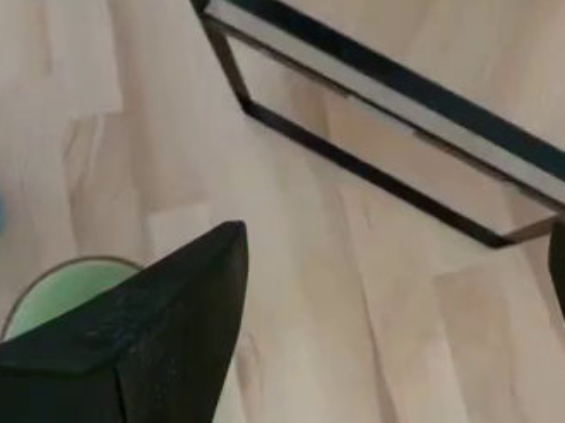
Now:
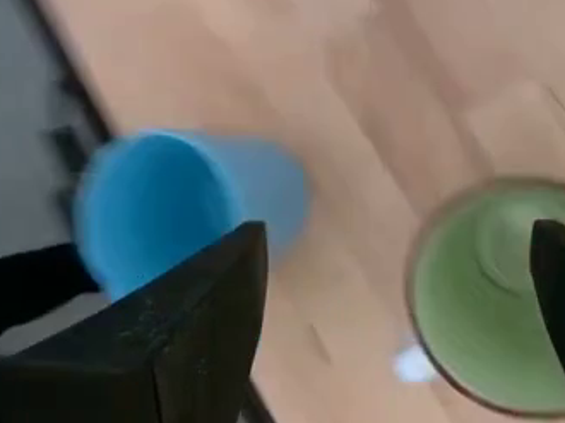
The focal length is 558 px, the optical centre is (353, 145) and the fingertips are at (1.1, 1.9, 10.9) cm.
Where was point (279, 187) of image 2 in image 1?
out of view
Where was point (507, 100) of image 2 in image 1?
[184, 212]
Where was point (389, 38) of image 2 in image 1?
[123, 134]
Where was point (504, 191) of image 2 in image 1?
[111, 267]
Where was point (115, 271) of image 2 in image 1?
out of view
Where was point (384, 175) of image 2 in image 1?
[69, 240]
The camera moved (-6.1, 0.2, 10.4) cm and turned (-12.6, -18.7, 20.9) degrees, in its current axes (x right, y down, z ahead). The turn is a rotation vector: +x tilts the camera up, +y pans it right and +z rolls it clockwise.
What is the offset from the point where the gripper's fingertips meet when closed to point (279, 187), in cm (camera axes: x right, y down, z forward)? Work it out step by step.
Same point in image 1: out of view, so can't triangulate
Depth ~ 29.3 cm
Right of the camera = (x - centre x) * depth / focal length = (279 - 353) * 29.3 / 558 = -3.9 cm
Down from the camera = (y - centre y) * depth / focal length = (187 - 145) * 29.3 / 558 = 2.2 cm
From the fingertips = (right, down, depth) - fingertips = (-3.9, 2.2, 29.3) - (1.1, 1.9, 10.9) = (-5.0, 0.3, 18.4) cm
Would closing now pinch that exact spot? no
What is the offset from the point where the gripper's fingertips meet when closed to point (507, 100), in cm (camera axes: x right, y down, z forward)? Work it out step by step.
Same point in image 1: (184, 212)
Lens distortion: small
Without the rotation = (184, 212) rotated by (12.6, 18.7, -20.9) degrees = (380, 111)
Shift in x = 380 - 507 = -127 px
Pixels from centre = 380 - 353 = 27 px
Depth = (focal length * move right - pixels from centre * move ahead) / shift = (558 * (-6.1) - 27 * 10.4) / (-127) = (-3403.8 - 280.8) / (-127) = -3684.6 / (-127) = 29.0 cm
Right of the camera = (x - centre x) * depth / focal length = (507 - 353) * 29.0 / 558 = 8.0 cm
Down from the camera = (y - centre y) * depth / focal length = (100 - 145) * 29.0 / 558 = -2.3 cm
From the fingertips = (right, down, depth) - fingertips = (8.0, -2.3, 29.0) - (1.1, 1.9, 10.9) = (6.9, -4.2, 18.1) cm
Would closing now pinch that exact spot? no
